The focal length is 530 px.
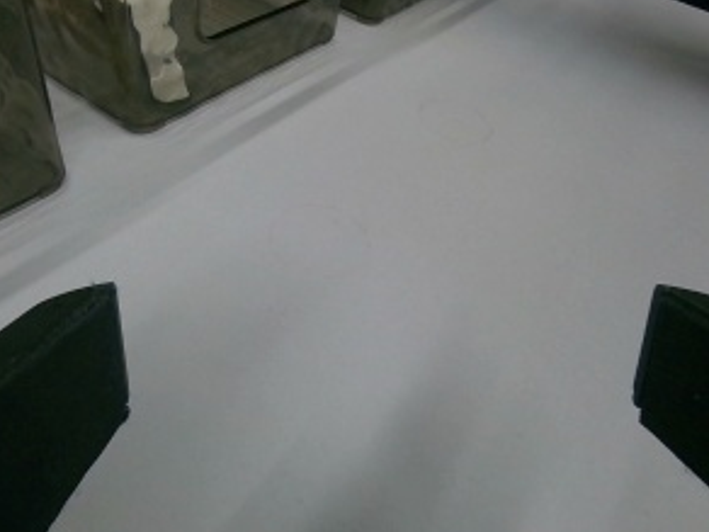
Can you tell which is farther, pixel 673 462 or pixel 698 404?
pixel 673 462

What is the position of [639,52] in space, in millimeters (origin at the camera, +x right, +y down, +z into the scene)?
(210, -158, 396)

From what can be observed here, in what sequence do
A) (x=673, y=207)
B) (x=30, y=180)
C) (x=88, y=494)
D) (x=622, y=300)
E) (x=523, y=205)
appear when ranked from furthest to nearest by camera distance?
(x=673, y=207)
(x=523, y=205)
(x=622, y=300)
(x=30, y=180)
(x=88, y=494)

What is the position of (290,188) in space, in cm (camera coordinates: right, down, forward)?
(-2.8, -3.3, 22.3)

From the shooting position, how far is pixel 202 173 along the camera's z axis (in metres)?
0.22

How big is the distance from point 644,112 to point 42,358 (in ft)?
1.20

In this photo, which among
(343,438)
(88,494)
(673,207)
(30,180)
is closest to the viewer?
(88,494)

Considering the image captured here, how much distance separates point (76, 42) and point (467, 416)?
0.677 feet

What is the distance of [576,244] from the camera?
0.24 meters

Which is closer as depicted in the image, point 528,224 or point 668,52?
point 528,224

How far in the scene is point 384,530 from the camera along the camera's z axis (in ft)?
0.47

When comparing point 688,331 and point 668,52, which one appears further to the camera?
point 668,52

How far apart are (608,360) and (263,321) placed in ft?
0.42

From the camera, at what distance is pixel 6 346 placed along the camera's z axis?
6.4 cm

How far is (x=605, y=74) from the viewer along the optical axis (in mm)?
360

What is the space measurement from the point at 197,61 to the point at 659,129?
0.887 ft

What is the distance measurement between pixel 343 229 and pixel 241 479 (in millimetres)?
106

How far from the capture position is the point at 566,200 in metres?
0.26

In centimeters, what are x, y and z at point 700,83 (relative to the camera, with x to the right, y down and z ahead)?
(24.4, -12.8, 37.9)

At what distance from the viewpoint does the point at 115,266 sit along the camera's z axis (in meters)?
0.18

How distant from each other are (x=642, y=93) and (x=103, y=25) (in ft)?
1.06

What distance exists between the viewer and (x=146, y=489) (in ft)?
0.45

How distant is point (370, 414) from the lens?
0.17m
